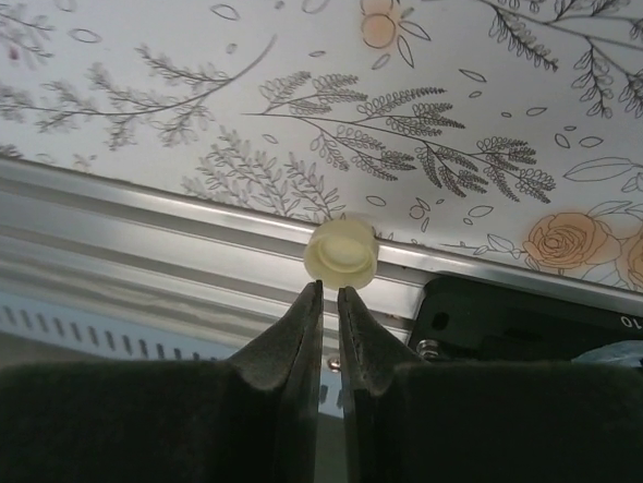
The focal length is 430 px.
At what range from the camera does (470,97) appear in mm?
139

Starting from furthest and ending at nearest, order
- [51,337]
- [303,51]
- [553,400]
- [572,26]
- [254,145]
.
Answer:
[51,337] → [254,145] → [303,51] → [572,26] → [553,400]

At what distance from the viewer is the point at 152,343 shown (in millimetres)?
256

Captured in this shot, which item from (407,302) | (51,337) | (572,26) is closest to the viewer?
(572,26)

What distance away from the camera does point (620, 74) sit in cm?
12.5

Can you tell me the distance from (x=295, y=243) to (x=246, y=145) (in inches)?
1.90

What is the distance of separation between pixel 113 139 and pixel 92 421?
0.562 feet

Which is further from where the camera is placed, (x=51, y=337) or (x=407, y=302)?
(x=51, y=337)

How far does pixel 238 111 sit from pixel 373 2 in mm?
61

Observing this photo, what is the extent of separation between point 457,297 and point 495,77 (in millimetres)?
89

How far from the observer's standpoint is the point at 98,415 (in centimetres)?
3.2

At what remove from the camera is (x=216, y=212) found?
0.621 ft

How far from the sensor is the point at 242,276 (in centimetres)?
20.9

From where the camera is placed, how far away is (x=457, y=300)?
181mm

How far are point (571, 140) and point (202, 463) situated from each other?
0.147 m

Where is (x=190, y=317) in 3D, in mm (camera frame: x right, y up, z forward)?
(-71, -41, 235)

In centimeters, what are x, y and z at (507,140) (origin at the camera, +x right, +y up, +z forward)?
(6.3, 3.5, 14.3)

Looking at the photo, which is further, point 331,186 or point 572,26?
point 331,186

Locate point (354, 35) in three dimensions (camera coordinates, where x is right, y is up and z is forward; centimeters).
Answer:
(1.1, 6.6, 13.6)

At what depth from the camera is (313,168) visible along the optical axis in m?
0.166

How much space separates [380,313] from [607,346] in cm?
12.3

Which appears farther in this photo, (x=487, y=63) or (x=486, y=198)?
(x=486, y=198)

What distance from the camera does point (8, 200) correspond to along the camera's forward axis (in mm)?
214
